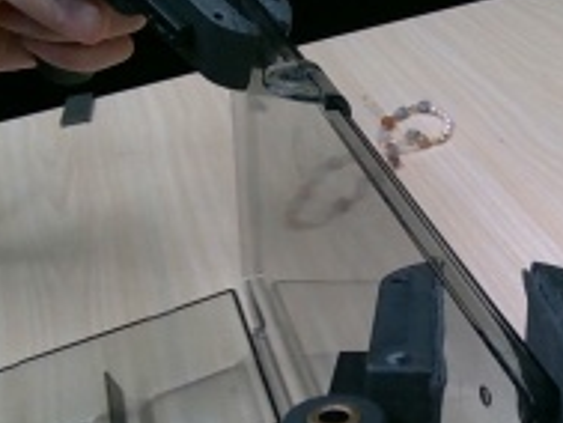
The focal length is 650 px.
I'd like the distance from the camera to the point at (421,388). 6.7 cm
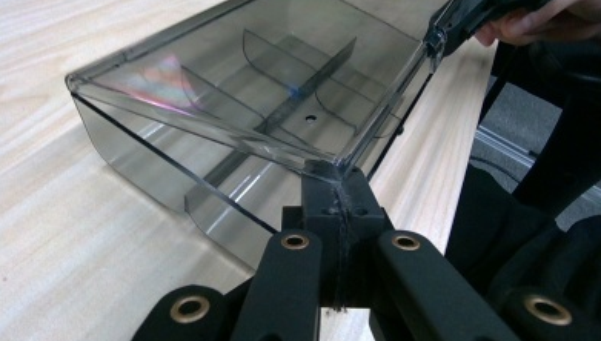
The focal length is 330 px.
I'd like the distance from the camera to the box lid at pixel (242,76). 22.7 cm
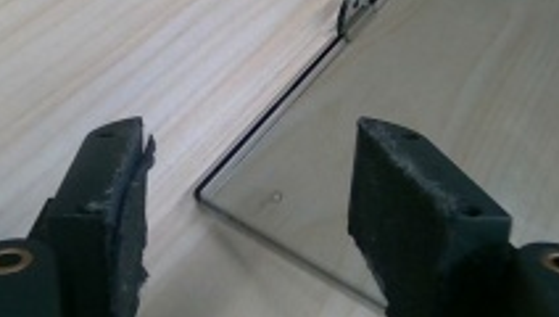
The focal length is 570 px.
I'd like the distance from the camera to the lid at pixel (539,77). 21.0 cm
